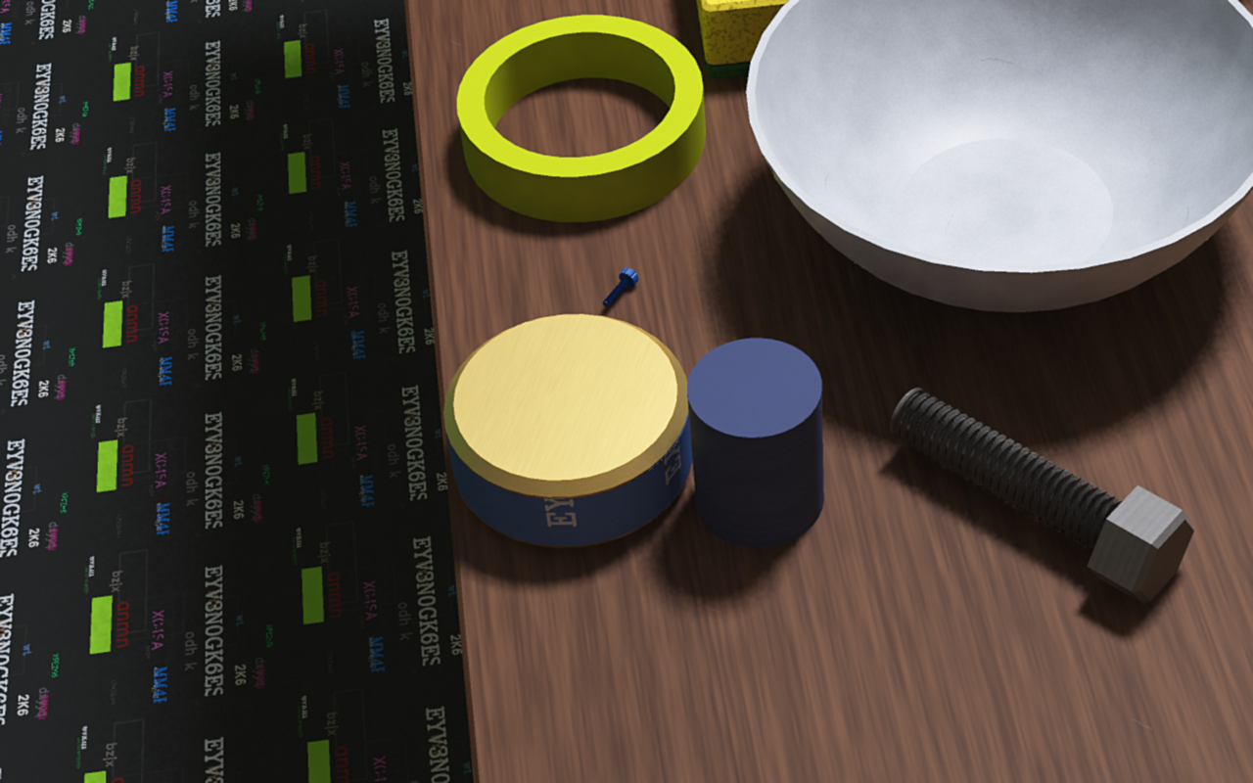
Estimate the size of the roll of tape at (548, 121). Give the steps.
Actual span ~ 9.5 cm
Endpoints: (460, 131), (702, 106)
Apparent span = sqrt((702 - 460)**2 + (131 - 106)**2) = 243 px
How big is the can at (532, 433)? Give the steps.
Actual span ~ 8.2 cm
Endpoints: (447, 440), (688, 422)
Apparent span = sqrt((688 - 447)**2 + (440 - 422)**2) = 242 px
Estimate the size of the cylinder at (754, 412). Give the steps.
Actual span ~ 7.1 cm
Endpoints: (753, 339), (757, 547)
Apparent span = sqrt((757 - 753)**2 + (547 - 339)**2) = 208 px
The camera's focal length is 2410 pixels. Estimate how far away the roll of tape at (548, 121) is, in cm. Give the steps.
Depth = focal length * actual span / apparent span = 2410 * 9.5 / 243 = 94.2 cm
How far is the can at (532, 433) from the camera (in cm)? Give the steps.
Depth = focal length * actual span / apparent span = 2410 * 8.2 / 242 = 81.7 cm
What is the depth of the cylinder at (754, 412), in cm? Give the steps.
Depth = focal length * actual span / apparent span = 2410 * 7.1 / 208 = 82.3 cm
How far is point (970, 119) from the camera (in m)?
0.949
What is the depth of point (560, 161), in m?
0.924
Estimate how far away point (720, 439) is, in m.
0.784
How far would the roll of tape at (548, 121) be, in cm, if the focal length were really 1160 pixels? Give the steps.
Depth = focal length * actual span / apparent span = 1160 * 9.5 / 243 = 45.3 cm
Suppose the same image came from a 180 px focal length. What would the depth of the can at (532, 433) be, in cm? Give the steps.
Depth = focal length * actual span / apparent span = 180 * 8.2 / 242 = 6.1 cm
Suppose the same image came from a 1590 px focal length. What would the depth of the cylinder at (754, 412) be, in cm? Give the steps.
Depth = focal length * actual span / apparent span = 1590 * 7.1 / 208 = 54.3 cm
